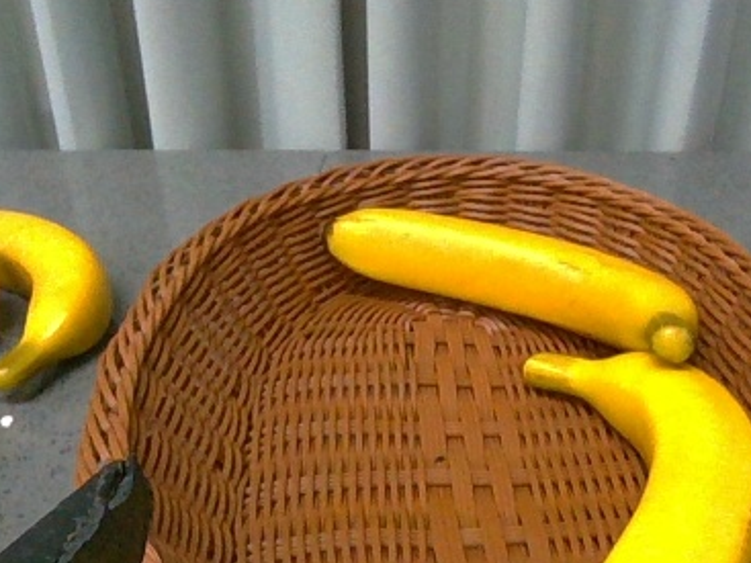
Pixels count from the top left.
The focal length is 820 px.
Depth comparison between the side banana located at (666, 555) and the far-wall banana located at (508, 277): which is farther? The far-wall banana is deeper.
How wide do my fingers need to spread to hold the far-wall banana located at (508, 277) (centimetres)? My estimate is 3.9 cm.
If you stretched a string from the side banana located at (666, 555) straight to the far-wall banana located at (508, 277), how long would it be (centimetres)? The distance is about 17.0 cm.
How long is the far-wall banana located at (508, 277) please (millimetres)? 176 mm end to end.
